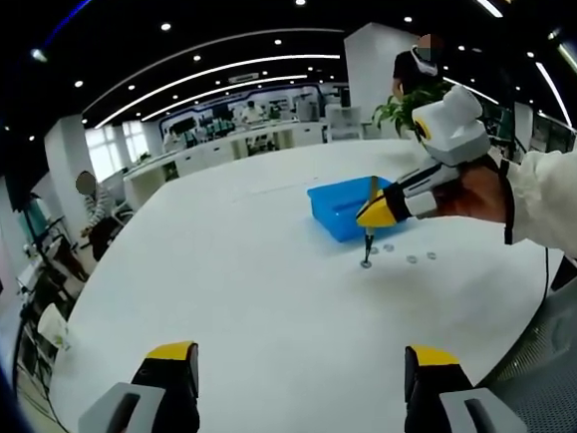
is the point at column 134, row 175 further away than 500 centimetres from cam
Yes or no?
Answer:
no
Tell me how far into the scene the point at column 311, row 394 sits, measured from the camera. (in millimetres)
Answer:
135 millimetres
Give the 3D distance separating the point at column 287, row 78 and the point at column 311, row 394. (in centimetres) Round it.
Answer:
615 centimetres
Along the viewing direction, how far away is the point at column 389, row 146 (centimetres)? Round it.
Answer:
95 centimetres
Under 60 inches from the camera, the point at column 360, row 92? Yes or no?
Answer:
no
